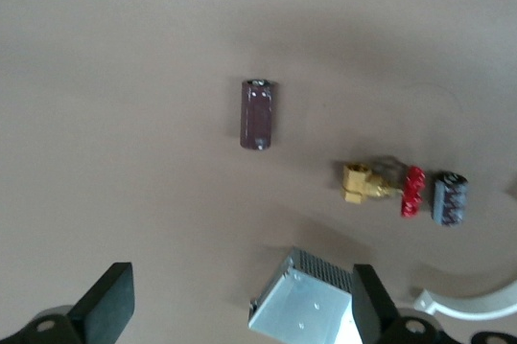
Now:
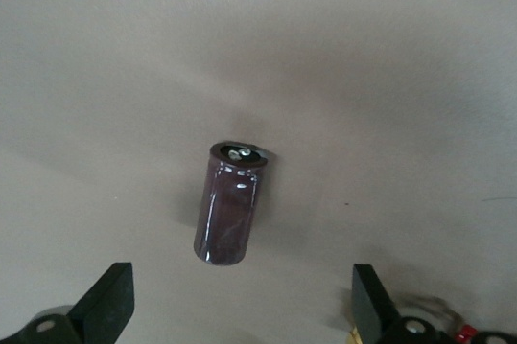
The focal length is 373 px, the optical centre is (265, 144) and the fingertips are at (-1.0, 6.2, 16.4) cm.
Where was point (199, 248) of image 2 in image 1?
[243, 142]
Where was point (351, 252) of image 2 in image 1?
[333, 135]
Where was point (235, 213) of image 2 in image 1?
[262, 117]
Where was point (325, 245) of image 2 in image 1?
[317, 133]
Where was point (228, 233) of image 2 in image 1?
[259, 129]
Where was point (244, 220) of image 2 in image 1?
[267, 120]
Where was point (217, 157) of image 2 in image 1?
[246, 86]
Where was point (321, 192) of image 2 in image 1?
[309, 100]
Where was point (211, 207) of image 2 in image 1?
[247, 114]
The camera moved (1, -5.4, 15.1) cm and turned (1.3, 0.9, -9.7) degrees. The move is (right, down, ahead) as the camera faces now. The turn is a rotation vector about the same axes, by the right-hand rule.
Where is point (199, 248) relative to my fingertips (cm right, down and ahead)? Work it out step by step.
In image 1: (243, 142)
Lens distortion: small
With the camera's turn undone = (243, 142) rotated by (-1.3, -0.9, 9.7) degrees = (237, 146)
Disparity in y = 146 - 248 = -102 px
Pixels from centre = 146 - 144 = 2 px
Depth = (focal length * move down - pixels from centre * move ahead) / disparity = (373 * (-5.4) - 2 * 15.1) / (-102) = (-2014.2 - 30.2) / (-102) = -2044.4 / (-102) = 20.0 cm
Right of the camera = (x - centre x) * depth / focal length = (199 - 265) * 20.0 / 373 = -3.5 cm
Down from the camera = (y - centre y) * depth / focal length = (248 - 144) * 20.0 / 373 = 5.6 cm
From the fingertips = (right, down, depth) - fingertips = (-3.5, 5.6, 20.0) - (-1.0, 6.2, 16.4) = (-2.5, -0.6, 3.6) cm
Between the fingers? no
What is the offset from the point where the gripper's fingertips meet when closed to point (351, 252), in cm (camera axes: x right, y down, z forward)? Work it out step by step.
In image 1: (333, 135)
Lens distortion: small
With the camera's turn undone = (333, 135) rotated by (-1.3, -0.9, 9.7) degrees = (327, 154)
Disparity in y = 154 - 252 = -98 px
Pixels from centre = 154 - 144 = 10 px
Depth = (focal length * move down - pixels from centre * move ahead) / disparity = (373 * (-5.4) - 10 * 15.1) / (-98) = (-2014.2 - 151) / (-98) = -2165.2 / (-98) = 22.1 cm
Right of the camera = (x - centre x) * depth / focal length = (351 - 265) * 22.1 / 373 = 5.1 cm
Down from the camera = (y - centre y) * depth / focal length = (252 - 144) * 22.1 / 373 = 6.4 cm
From the fingertips = (right, down, depth) - fingertips = (5.1, 6.4, 22.1) - (-1.0, 6.2, 16.4) = (6.1, 0.2, 5.7) cm
Between the fingers? no
